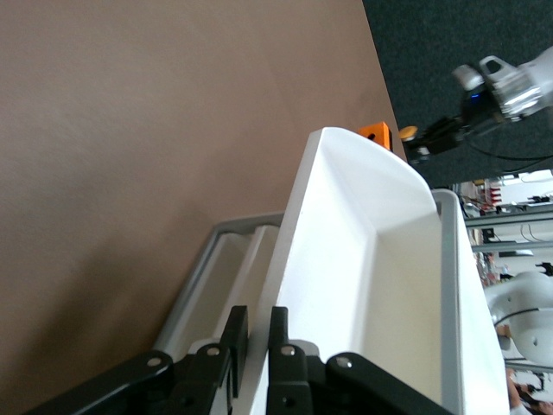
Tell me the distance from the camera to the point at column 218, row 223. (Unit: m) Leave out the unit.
0.437

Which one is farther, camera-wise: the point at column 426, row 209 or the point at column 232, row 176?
point at column 232, row 176

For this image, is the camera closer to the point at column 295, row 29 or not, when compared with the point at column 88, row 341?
No

